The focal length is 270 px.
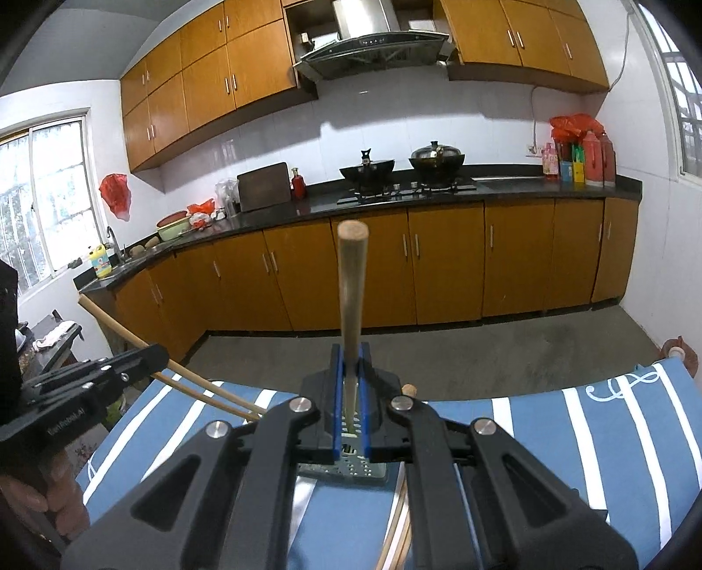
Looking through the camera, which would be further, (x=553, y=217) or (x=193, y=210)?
(x=193, y=210)

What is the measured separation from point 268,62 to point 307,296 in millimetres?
1422

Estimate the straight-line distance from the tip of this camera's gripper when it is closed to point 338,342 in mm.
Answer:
1499

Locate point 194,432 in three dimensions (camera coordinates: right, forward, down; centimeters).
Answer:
(-27.6, 36.8, 25.9)

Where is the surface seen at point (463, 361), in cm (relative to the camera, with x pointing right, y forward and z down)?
(56.4, 122.7, 38.0)

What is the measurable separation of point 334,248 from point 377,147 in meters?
0.793

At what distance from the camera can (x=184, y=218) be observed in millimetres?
1830

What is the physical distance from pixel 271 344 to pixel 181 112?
1.743 metres

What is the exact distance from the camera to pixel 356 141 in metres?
1.586

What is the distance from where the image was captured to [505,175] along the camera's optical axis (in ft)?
4.847

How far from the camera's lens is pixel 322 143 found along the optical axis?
162.7cm

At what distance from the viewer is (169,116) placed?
130.1 cm

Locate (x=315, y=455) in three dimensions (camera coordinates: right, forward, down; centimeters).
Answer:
(-1.0, 6.4, 4.7)

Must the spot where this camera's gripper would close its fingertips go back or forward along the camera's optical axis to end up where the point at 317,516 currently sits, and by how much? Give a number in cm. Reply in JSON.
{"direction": "forward", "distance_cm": 10.7}

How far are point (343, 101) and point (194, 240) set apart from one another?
1311mm

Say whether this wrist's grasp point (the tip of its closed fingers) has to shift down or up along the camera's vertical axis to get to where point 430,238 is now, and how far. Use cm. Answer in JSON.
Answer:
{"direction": "up", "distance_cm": 26.4}

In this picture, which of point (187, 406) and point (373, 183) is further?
point (373, 183)

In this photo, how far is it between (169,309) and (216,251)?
530mm

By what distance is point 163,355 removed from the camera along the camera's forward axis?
145 millimetres

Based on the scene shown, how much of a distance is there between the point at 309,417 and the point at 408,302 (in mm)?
1403

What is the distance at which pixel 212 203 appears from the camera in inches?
75.11

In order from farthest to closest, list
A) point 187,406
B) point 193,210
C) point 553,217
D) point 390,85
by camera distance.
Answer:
point 193,210
point 390,85
point 553,217
point 187,406

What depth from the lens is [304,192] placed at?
1.747m

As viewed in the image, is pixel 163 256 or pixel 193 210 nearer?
pixel 163 256

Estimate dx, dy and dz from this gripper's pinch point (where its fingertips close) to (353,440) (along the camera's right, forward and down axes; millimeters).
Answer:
(2, 80, 99)

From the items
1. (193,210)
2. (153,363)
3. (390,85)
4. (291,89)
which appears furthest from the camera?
(193,210)

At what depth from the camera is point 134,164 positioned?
151.3 cm
